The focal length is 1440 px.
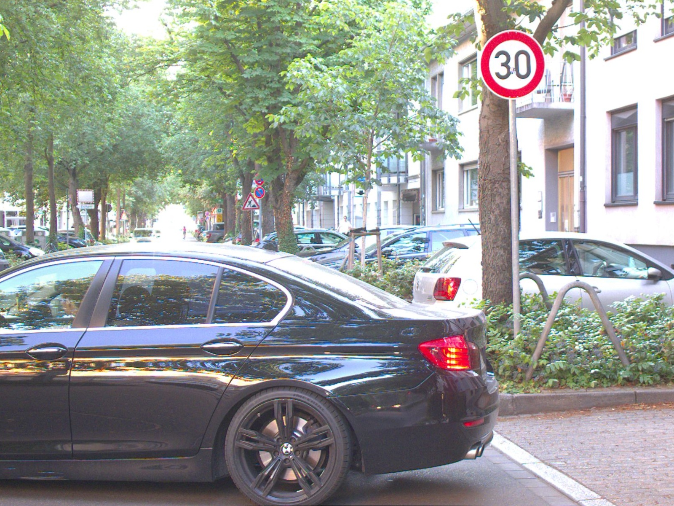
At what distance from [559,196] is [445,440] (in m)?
28.3

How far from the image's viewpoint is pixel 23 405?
7908mm

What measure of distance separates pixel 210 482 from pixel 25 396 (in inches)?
44.2

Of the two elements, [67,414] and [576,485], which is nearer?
[67,414]

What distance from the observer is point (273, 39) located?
124ft

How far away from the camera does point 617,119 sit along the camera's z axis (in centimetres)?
2994

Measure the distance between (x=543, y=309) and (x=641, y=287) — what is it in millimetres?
1875

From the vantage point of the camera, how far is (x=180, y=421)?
772cm

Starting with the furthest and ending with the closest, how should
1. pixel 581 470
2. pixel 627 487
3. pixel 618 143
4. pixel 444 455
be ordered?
pixel 618 143 → pixel 581 470 → pixel 627 487 → pixel 444 455

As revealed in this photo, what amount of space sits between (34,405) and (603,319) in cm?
733

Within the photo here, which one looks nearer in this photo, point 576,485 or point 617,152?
point 576,485

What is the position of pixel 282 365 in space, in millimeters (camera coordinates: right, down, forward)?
(-291, 593, 7682)

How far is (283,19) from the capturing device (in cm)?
3947

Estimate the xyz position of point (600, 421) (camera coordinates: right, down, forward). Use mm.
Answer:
(2118, 1339, 11571)

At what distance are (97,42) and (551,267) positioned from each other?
2280cm

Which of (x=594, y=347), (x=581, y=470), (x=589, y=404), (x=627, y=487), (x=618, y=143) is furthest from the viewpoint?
(x=618, y=143)

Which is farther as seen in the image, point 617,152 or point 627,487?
point 617,152

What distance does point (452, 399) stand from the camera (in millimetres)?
7679

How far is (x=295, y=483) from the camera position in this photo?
7.78 meters

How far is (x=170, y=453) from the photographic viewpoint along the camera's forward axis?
25.5 ft

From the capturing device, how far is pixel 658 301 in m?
14.1

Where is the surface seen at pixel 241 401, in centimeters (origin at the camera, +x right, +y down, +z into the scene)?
(-51, 78, 769)

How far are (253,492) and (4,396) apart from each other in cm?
146
